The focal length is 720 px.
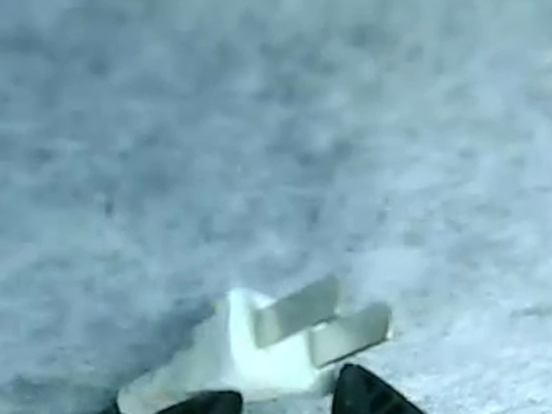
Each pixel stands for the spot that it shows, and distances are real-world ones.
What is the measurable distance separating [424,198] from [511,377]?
7.9 centimetres

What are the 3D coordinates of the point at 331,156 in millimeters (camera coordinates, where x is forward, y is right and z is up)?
(87, 7, 6)

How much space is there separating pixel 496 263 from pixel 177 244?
52mm

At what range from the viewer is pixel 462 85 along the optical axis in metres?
0.081

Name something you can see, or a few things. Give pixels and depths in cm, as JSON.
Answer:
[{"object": "loose white two-prong plug", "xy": [275, 334], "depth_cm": 11.7}]

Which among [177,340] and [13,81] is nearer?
[13,81]

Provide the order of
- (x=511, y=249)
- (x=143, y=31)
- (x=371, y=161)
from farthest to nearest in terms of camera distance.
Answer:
(x=511, y=249) > (x=371, y=161) > (x=143, y=31)

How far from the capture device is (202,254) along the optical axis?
0.327ft

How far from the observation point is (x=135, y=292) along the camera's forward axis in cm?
10.4

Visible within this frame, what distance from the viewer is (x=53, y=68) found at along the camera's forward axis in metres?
0.070

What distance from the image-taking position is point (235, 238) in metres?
0.098

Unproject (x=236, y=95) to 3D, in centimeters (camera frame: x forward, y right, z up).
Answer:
(7.7, -0.4, 1.2)

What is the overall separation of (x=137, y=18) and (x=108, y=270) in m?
0.042

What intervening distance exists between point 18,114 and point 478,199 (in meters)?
0.060

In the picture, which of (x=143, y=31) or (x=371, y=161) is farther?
(x=371, y=161)

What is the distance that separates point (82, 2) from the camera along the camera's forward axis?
0.065 metres

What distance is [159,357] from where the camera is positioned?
0.404 feet

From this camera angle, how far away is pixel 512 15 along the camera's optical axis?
74 mm
